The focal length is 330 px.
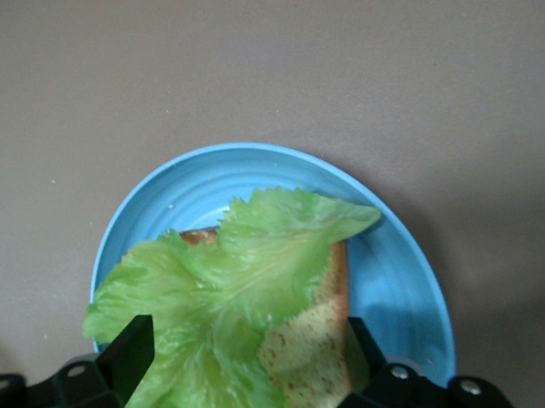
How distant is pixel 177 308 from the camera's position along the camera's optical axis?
0.507 ft

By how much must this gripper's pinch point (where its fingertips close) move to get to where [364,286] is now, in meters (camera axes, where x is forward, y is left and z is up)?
(0.003, -0.057, 0.019)

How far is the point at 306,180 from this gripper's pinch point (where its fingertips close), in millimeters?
77

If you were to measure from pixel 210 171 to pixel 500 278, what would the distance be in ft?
0.500

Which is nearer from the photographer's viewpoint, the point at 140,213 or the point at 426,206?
the point at 426,206

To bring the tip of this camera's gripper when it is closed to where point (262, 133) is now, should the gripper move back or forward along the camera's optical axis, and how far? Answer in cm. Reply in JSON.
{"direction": "forward", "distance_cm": 2.6}

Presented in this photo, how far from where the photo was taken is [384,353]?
0.162m

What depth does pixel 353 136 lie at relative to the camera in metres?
0.172

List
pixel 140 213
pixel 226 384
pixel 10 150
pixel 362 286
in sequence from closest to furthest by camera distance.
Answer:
pixel 226 384 → pixel 362 286 → pixel 140 213 → pixel 10 150

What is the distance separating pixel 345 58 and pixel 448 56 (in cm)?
4.9

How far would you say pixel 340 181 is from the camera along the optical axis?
0.500ft

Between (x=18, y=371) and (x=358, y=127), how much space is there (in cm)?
33.1

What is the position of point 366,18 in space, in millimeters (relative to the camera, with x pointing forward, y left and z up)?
(167, -47, 96)

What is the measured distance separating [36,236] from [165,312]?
0.176m

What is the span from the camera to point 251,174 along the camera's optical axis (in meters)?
0.177

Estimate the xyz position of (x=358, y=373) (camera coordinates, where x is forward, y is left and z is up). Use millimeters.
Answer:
(126, -32, -65)

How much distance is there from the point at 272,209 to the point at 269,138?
0.169ft

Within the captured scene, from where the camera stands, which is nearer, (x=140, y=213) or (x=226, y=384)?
(x=226, y=384)

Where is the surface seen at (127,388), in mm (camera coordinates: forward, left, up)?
(123, 55, -69)

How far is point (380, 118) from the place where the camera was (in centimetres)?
16.7

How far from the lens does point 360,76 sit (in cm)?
16.9

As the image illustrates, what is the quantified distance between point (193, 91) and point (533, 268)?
0.202 metres

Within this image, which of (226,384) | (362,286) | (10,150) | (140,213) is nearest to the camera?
(226,384)

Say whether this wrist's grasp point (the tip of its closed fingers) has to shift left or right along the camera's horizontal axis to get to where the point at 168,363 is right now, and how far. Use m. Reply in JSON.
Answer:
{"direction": "left", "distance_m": 0.038}

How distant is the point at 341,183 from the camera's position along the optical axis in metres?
0.153

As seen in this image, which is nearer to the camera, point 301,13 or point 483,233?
point 483,233

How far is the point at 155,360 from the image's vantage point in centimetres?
15.2
